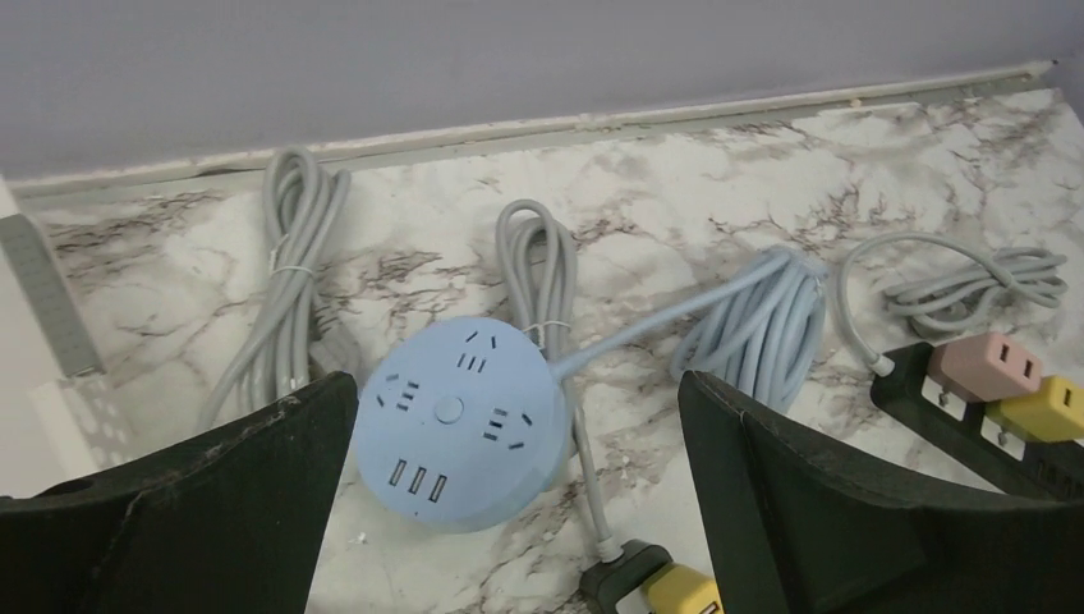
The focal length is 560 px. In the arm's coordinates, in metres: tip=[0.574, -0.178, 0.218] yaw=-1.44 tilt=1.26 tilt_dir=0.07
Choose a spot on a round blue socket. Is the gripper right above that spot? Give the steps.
Round blue socket: pixel (454, 424)
Where the gripper would land: (478, 444)
Error right in the image ≈ -0.011 m
Error up in the image ≈ 0.009 m
Image right, in the arm's axes = (cos(yaw), sin(yaw)) = (cos(-1.44), sin(-1.44)) = (0.130, -0.991)
Image up, in the arm's axes = (-sin(yaw), cos(yaw)) = (0.991, 0.130)
Move = error right × image right + error up × image up = -0.011 × (0.130, -0.991) + 0.009 × (0.991, 0.130) = (0.007, 0.012) m
Goal = tip + move = (0.574, -0.178) + (0.007, 0.012) = (0.581, -0.166) m
Length of the move = √(0.007² + 0.012²) = 0.014 m
Lined up (within 0.02 m)? 0.014 < 0.02, so yes
